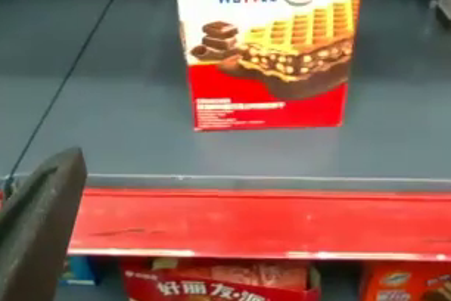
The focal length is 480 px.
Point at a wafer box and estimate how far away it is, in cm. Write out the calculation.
Location: (273, 11)
Opposite edges: (180, 22), (355, 22)
Size in the image = 355 - 180 = 175 px
True size ≈ 10.9 cm
Depth = focal length · true size / size in the image = 480 · 10.9 / 175 = 29.9 cm
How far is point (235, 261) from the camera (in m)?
0.611
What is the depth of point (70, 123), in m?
0.342
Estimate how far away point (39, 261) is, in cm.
9.4
